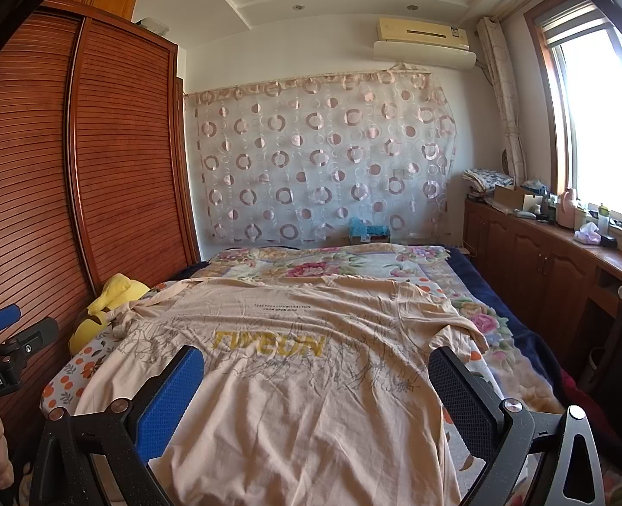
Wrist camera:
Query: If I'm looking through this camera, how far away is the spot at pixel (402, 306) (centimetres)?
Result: 45.3cm
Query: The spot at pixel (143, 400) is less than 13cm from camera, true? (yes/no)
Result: yes
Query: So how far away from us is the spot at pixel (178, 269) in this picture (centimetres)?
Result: 133.5cm
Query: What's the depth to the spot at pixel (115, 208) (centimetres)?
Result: 86.6cm
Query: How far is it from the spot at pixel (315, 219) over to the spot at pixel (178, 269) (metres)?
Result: 1.245m
